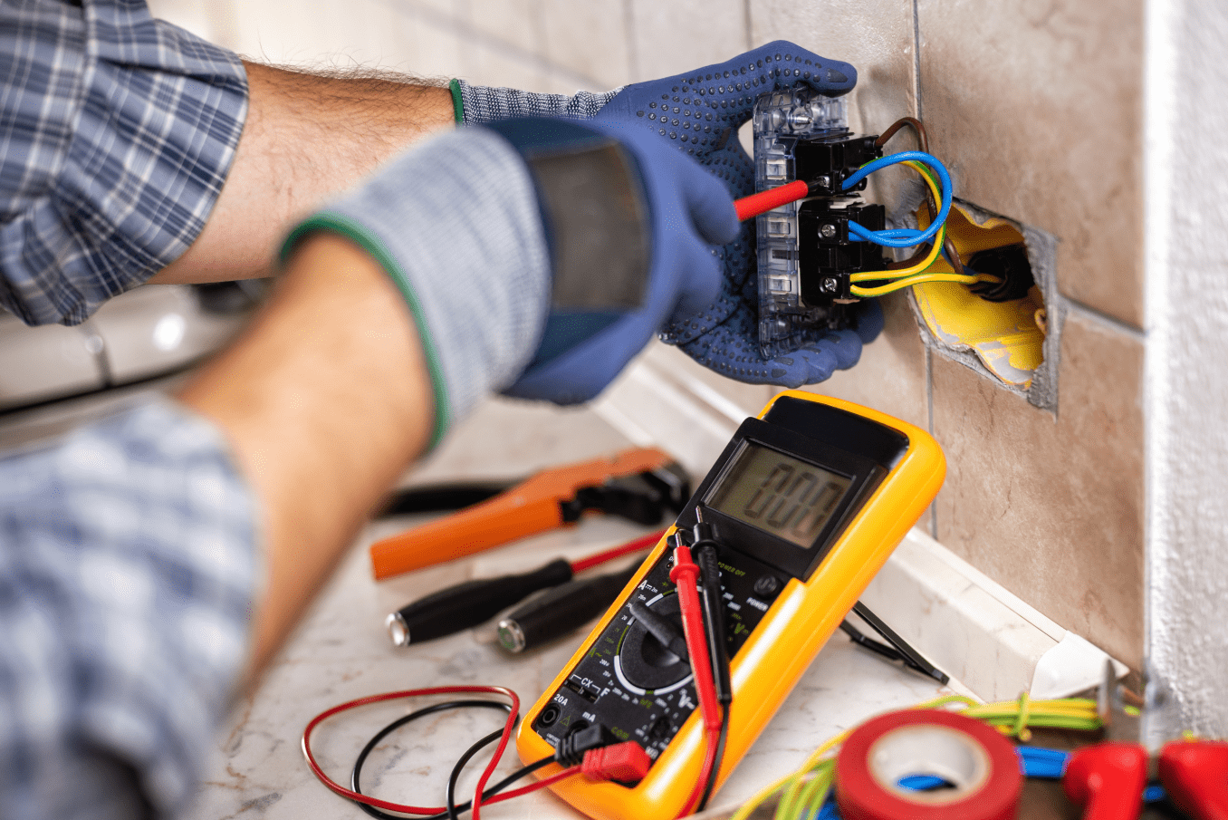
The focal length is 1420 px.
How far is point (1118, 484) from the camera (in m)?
0.582
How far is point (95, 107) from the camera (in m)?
0.631
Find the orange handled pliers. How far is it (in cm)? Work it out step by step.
Pixel: (543, 509)
Endpoints: (371, 558), (680, 469)
Apparent span = √((680 − 371)² + (558 − 469)²) = 322 px
True span ≈ 19.6 cm
Distance = focal length × true span ÷ apparent span = 1420 × 19.6 ÷ 322 = 86.4 cm
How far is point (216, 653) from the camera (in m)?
0.433
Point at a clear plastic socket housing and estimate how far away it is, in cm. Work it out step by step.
Pixel: (781, 221)
Endpoints: (772, 357), (796, 89)
Apparent span = √((796 − 772)² + (357 − 89)²) = 269 px
True span ≈ 12.8 cm
Distance = focal length × true span ÷ apparent span = 1420 × 12.8 ÷ 269 = 67.6 cm
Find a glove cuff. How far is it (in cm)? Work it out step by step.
Pixel: (455, 259)
Endpoints: (421, 144), (497, 388)
Apparent span = √((497 − 421)² + (388 − 144)²) = 256 px
True span ≈ 8.8 cm
Distance = focal length × true span ÷ apparent span = 1420 × 8.8 ÷ 256 = 48.8 cm
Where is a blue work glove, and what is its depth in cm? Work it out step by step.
Pixel: (537, 251)
Endpoints: (283, 255), (735, 233)
Apparent span = √((735 − 283)² + (255 − 233)²) = 453 px
True span ≈ 16.3 cm
Distance = focal length × true span ÷ apparent span = 1420 × 16.3 ÷ 453 = 51.1 cm
